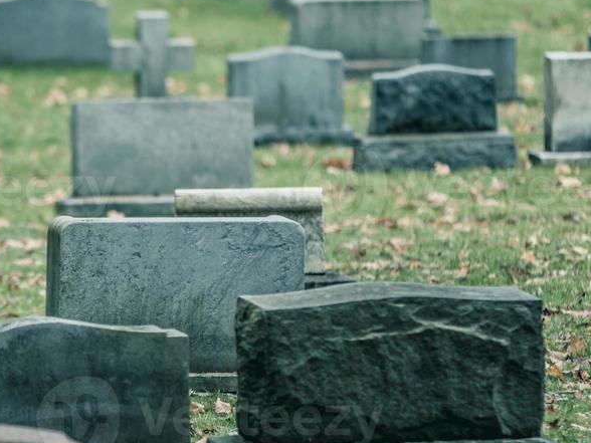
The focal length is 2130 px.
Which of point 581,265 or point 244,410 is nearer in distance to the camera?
point 244,410

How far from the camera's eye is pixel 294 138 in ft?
64.3

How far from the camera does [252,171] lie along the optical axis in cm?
1647

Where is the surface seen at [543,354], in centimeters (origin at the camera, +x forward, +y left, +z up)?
(954, -109, -59)

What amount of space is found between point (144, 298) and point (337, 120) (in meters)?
8.95

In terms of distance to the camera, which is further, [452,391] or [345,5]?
[345,5]

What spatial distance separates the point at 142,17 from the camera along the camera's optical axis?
825 inches

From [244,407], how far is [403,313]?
0.83 meters

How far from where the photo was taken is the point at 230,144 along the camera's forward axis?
52.9 feet

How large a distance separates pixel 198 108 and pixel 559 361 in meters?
5.16

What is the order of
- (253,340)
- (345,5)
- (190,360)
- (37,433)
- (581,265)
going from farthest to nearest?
(345,5) → (581,265) → (190,360) → (253,340) → (37,433)

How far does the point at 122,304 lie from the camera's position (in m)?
11.0

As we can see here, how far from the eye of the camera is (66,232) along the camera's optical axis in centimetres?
1091

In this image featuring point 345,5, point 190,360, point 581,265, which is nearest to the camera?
point 190,360

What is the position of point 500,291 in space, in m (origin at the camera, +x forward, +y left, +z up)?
(9.63, -0.91, -0.31)

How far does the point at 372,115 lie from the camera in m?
18.2

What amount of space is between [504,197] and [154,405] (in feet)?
24.5

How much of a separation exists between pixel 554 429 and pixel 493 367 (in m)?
0.88

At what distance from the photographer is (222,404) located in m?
11.1

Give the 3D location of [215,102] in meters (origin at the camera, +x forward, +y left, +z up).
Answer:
(16.09, 0.60, 0.89)

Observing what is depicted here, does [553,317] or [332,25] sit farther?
[332,25]

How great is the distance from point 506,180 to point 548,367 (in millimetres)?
5771

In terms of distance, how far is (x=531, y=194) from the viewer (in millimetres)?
16697
